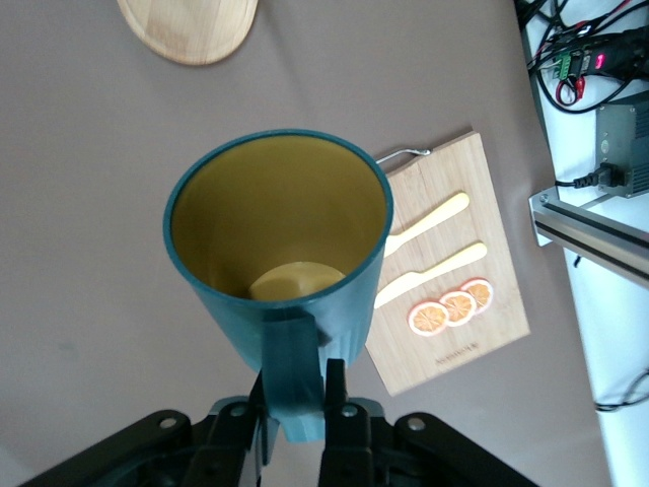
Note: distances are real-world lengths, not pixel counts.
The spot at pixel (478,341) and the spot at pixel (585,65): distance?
Approximately 394 mm.
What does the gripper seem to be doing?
Holding or grasping a mug by its handle
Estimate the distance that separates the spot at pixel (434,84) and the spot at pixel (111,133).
Approximately 376 mm.
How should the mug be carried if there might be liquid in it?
Keep it upright and move it slowly so nothing spills.
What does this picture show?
A black gripper is at the handle of a blue mug with a yellowish inside, above a grey surface with a wooden board decorated with orange slices and two pale knife-like utensils.
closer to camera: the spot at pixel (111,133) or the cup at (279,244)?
The cup at (279,244).
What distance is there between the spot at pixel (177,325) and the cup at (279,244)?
Approximately 398 mm.
